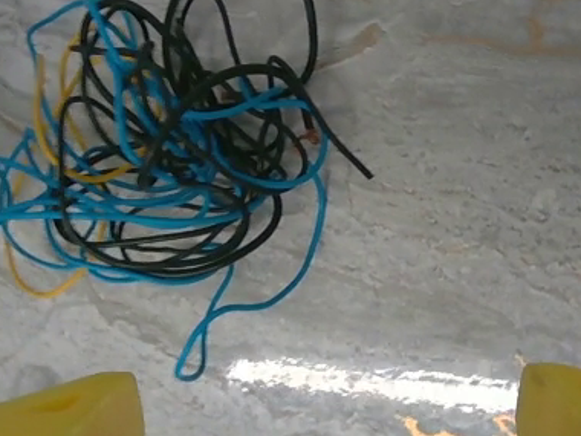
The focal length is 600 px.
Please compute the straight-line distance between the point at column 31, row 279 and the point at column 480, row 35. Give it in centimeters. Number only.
18.6

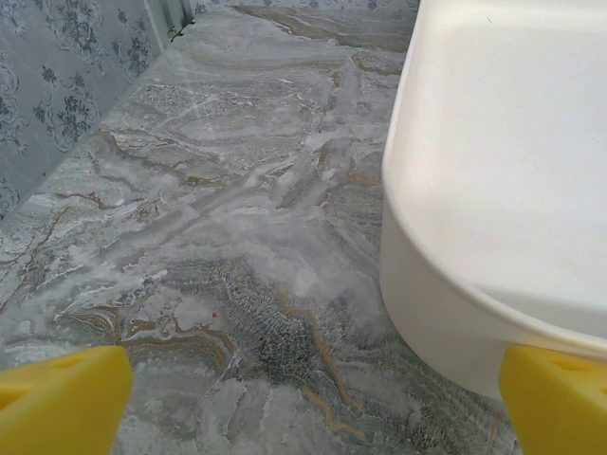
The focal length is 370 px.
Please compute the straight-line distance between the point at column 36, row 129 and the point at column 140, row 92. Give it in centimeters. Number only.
9.1

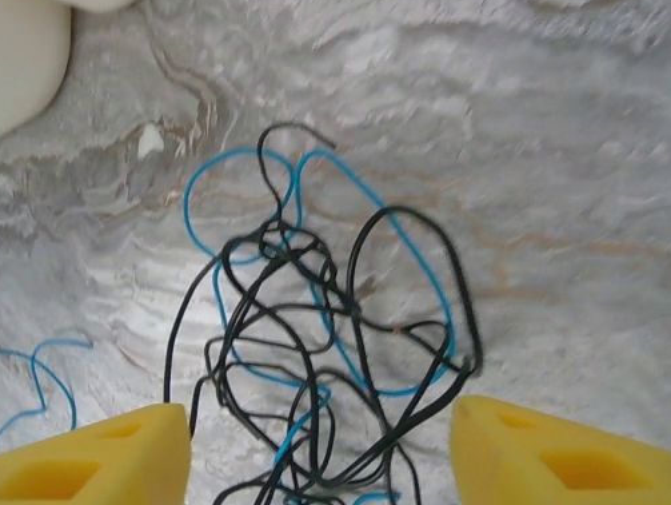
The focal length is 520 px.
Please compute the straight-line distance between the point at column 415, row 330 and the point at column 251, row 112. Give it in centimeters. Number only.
11.9

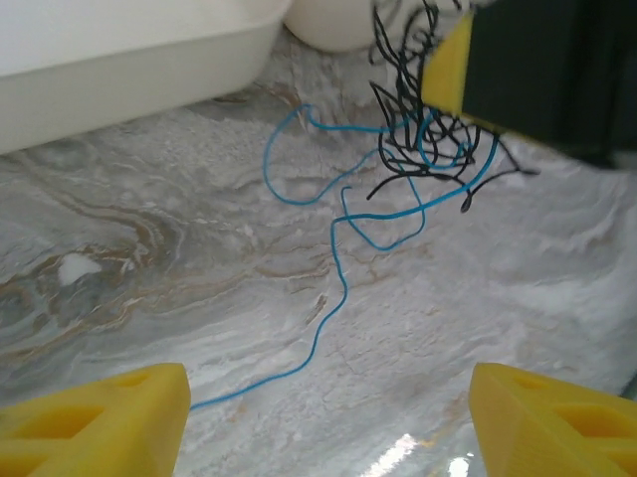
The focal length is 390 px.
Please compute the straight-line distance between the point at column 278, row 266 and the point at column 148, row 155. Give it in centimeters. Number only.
11.6

